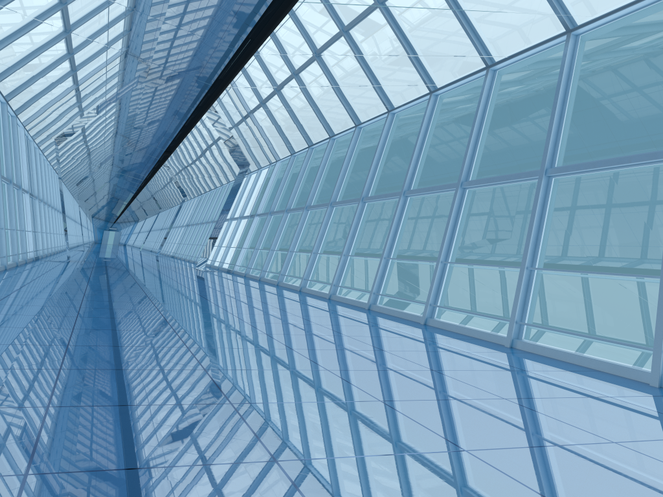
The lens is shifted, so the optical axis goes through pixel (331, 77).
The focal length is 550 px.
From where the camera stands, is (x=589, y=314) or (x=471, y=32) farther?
(x=589, y=314)

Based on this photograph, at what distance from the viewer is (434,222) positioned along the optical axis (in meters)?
38.0

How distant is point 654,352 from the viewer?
5.03m

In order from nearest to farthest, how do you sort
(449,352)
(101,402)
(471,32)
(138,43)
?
(101,402) → (449,352) → (471,32) → (138,43)

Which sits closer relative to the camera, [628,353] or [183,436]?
[183,436]

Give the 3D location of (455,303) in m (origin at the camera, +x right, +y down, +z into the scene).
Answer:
(8.50, 15.51, 37.58)

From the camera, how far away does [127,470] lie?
88.0 inches

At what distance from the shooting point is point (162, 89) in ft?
34.8

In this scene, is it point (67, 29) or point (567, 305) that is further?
point (567, 305)

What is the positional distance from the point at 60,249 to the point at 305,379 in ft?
60.4

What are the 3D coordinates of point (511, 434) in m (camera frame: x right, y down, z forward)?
(1.03, 2.04, 3.14)

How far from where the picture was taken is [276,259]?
106 feet

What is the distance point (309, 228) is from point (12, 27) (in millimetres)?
25528

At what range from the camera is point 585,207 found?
154ft

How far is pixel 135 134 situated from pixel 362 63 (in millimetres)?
9096

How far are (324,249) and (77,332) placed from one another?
2734 cm

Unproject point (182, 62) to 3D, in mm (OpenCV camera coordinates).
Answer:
(-2397, -247, 8842)

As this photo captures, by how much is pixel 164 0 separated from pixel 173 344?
12.9ft

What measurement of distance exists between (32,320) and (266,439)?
14.4 feet

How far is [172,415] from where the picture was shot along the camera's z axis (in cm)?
300

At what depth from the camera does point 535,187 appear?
45.4 meters

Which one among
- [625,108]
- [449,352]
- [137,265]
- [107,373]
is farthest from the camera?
[625,108]

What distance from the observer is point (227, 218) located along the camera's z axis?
21.9 metres
